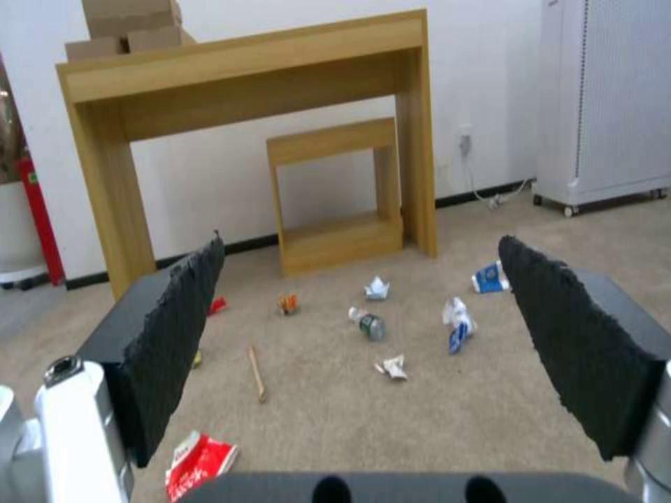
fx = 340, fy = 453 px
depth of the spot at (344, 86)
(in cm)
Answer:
163.9cm
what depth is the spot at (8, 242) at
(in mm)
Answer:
1940mm
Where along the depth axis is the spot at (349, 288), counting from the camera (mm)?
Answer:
1380mm
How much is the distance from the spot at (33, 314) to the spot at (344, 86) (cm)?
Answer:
176.5cm
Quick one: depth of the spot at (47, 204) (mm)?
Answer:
1791mm
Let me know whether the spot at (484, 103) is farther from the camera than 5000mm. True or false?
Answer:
False
